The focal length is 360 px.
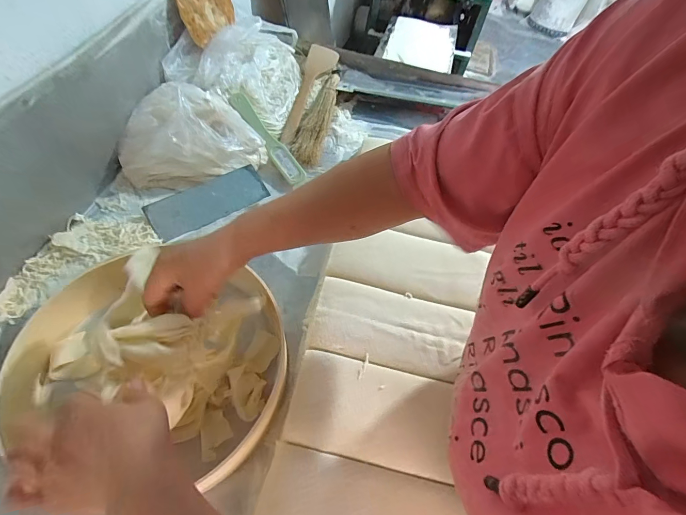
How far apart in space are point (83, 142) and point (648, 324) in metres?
0.735

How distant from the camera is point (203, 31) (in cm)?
69.0

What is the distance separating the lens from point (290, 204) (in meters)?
0.374

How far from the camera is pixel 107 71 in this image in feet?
1.777

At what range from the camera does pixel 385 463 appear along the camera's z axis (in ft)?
1.283

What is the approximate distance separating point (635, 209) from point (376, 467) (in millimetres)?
349

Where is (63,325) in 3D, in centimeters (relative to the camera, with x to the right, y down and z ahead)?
(-35.1, 8.4, 44.8)

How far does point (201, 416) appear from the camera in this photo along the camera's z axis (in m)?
0.422

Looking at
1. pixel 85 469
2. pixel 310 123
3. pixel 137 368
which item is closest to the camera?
pixel 85 469

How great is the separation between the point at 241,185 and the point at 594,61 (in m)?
0.534

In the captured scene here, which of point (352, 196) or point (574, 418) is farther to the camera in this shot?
point (352, 196)

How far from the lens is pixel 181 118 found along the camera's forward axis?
0.596 m

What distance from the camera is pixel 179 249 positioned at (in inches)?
14.34

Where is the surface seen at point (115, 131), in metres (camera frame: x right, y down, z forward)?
(-0.396, -0.219, 0.613)

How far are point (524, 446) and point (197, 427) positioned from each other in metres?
0.353

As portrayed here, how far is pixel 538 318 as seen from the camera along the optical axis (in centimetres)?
22.2

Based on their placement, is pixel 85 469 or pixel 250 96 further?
pixel 250 96

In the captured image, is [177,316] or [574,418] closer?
[574,418]

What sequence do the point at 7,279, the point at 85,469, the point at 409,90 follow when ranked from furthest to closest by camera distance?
the point at 409,90, the point at 7,279, the point at 85,469

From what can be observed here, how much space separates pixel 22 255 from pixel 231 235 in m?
0.383

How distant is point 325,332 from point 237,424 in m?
0.149

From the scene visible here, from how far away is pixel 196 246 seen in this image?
0.361 metres

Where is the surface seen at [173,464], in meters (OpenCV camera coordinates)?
(-0.123, 0.150, 0.262)
